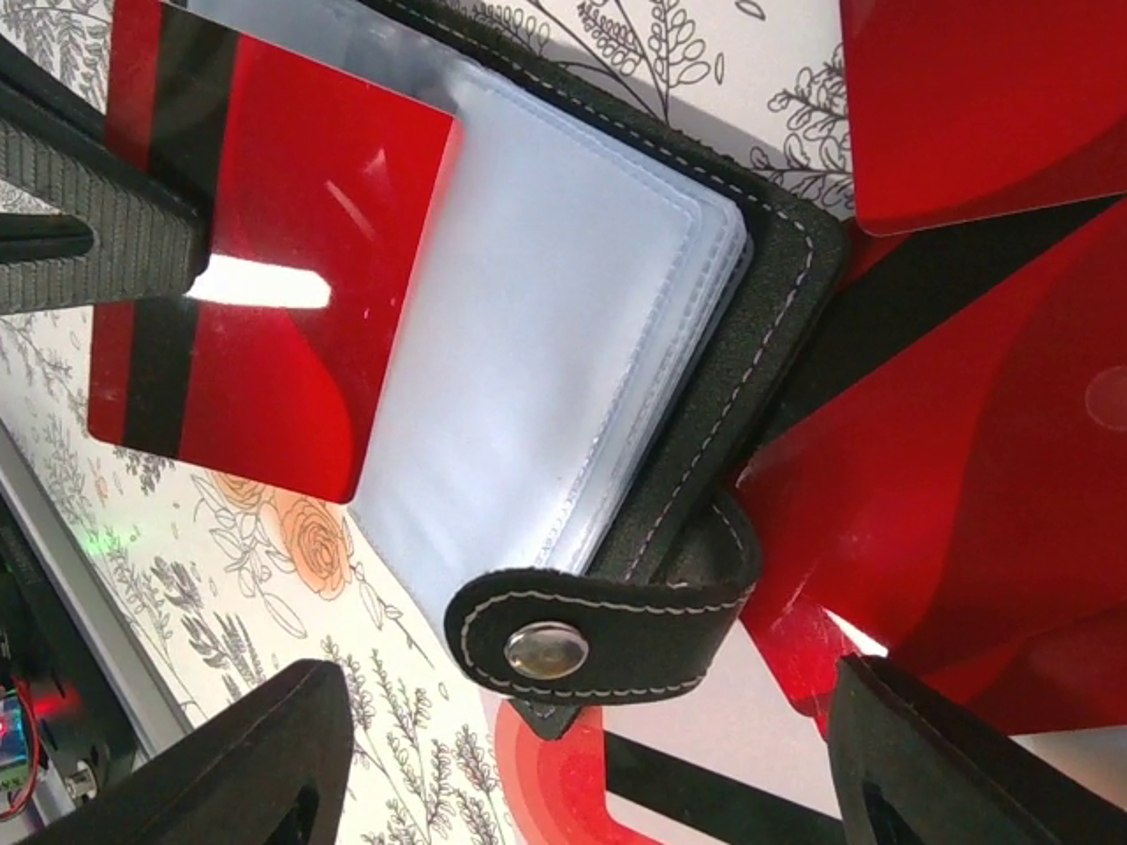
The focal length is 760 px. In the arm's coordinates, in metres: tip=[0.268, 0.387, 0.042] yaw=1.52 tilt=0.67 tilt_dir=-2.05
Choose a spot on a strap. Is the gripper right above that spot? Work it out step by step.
Strap: at (608, 638)
Spot straight below the gripper: (598, 698)
Gap right in the picture ≈ 0.004 m
Gap up in the picture ≈ 0.011 m
Picture right, in the arm's axes = (cos(yaw), sin(yaw)) = (cos(1.52), sin(1.52)) = (0.051, 0.999)
Picture up, in the arm's axes = (-sin(yaw), cos(yaw)) = (-0.999, 0.051)
Move = gap right × picture right + gap up × picture up = 0.004 × (0.051, 0.999) + 0.011 × (-0.999, 0.051) = (-0.011, 0.005) m
Goal = tip + move = (0.268, 0.387) + (-0.011, 0.005) = (0.257, 0.392) m
Length of the move = √((-0.011)² + 0.005²) = 0.012 m
Lined up (within 0.02 m)? 0.012 < 0.02, so yes
